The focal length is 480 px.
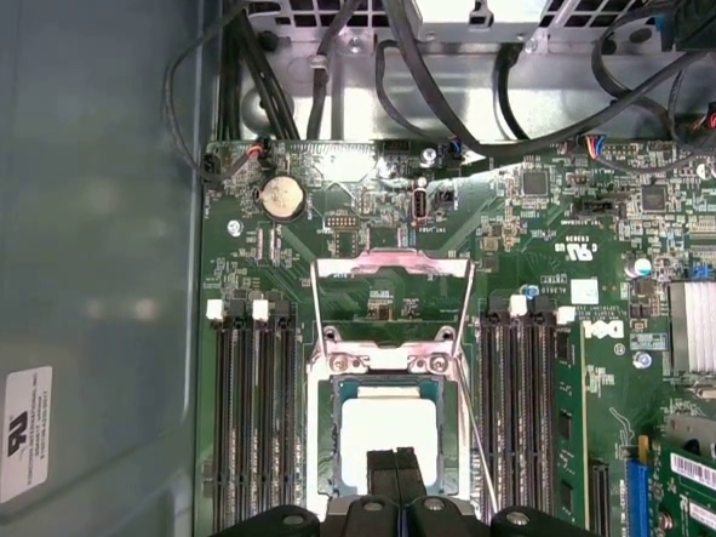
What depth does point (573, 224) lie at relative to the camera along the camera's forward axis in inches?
9.11

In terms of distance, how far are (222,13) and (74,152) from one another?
0.143m

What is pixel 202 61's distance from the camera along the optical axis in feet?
0.789

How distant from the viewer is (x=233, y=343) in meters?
0.227

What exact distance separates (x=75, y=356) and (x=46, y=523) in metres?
0.044

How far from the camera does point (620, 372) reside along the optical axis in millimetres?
223

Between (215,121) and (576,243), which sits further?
(215,121)

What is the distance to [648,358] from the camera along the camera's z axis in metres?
0.222

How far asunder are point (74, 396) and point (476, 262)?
0.171 metres

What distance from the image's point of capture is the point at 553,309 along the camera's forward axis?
0.212 meters

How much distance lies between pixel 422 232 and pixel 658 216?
116 mm

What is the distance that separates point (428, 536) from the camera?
9.4cm

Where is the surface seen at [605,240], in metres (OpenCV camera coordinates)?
(0.120, -0.013, 0.230)

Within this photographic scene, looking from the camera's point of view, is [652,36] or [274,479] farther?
[652,36]

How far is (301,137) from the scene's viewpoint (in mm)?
255

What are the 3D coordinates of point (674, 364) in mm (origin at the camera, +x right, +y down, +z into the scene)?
(149, 45, 221)

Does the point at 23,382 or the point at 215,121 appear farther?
the point at 215,121

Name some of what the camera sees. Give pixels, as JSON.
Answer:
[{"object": "cpu cover", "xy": [393, 258]}]
